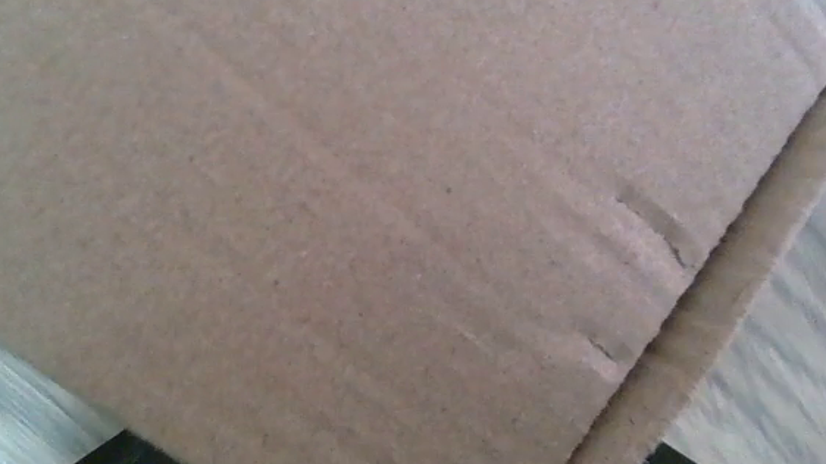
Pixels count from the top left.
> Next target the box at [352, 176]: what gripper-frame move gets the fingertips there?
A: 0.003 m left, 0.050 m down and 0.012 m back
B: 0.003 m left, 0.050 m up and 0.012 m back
B
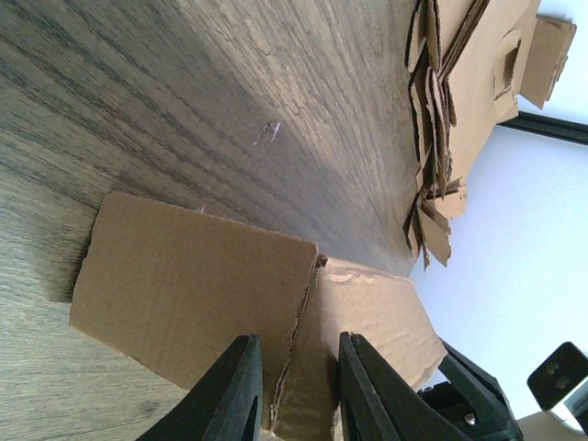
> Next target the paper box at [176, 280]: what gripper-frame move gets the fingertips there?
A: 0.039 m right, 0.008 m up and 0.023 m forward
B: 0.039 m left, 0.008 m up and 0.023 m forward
B
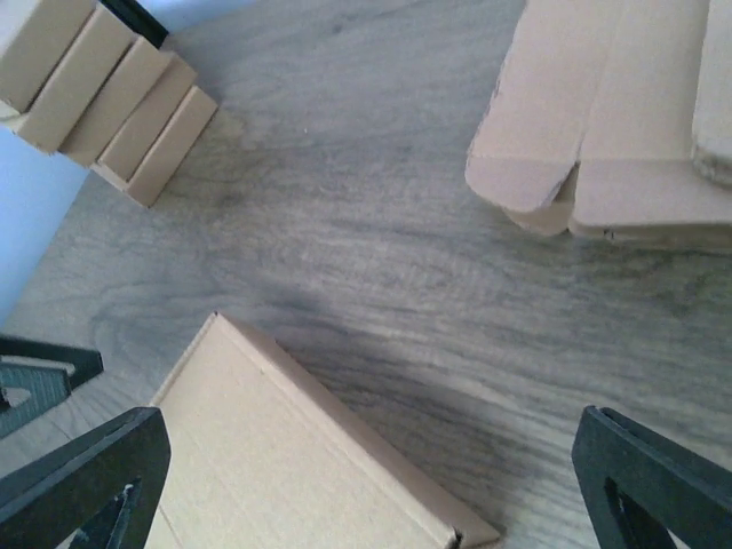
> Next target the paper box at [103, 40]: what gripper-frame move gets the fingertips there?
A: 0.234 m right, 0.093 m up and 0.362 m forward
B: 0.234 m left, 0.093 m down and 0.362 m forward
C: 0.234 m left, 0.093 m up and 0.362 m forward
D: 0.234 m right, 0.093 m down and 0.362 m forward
C
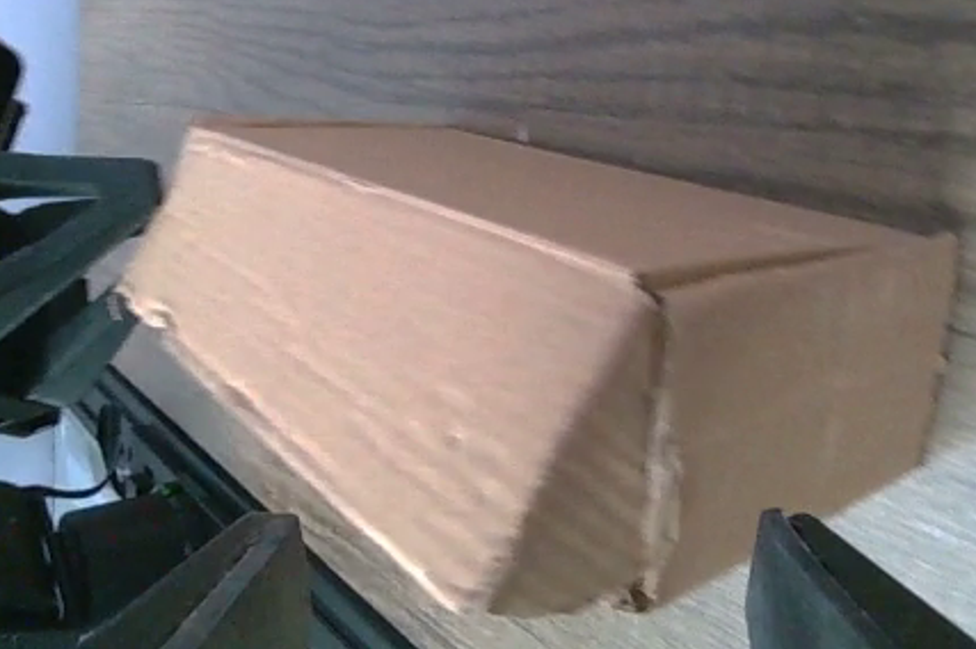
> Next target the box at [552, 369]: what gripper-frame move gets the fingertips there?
0.003 m right, 0.002 m up and 0.035 m forward
